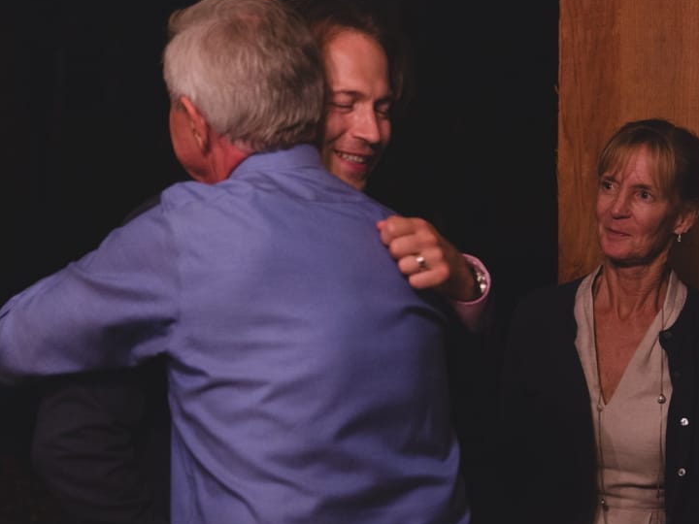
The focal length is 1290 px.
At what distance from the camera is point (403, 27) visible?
7.02 meters

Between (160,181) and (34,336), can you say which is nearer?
(34,336)

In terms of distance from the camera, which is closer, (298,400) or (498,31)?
(298,400)

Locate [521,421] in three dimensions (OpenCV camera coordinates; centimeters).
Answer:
(44, 41, 329)

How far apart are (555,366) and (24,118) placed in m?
5.45

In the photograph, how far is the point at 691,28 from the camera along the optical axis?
10.6ft

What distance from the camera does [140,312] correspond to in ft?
6.28

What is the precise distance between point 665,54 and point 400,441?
62.9 inches

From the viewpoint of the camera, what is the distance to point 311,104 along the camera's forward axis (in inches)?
81.7

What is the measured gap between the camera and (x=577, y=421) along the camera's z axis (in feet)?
10.3

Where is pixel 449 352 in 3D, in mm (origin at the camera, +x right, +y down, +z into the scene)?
(183, 165, 2336)

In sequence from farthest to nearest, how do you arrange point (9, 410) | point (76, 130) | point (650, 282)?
point (76, 130) > point (9, 410) > point (650, 282)

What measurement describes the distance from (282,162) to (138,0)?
9623 millimetres

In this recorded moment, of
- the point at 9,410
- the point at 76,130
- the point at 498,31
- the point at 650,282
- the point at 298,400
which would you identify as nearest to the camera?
the point at 298,400

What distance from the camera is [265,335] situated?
1.91m

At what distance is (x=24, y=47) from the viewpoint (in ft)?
26.9

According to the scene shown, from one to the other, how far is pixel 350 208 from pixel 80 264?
0.43m

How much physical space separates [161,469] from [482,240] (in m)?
5.17

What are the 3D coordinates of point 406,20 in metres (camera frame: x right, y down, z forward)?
(0.31, -1.31, 7.07)

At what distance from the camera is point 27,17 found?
29.9ft

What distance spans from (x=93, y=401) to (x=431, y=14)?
9147 mm

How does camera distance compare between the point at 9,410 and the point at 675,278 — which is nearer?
the point at 675,278

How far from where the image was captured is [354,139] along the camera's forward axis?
8.43ft
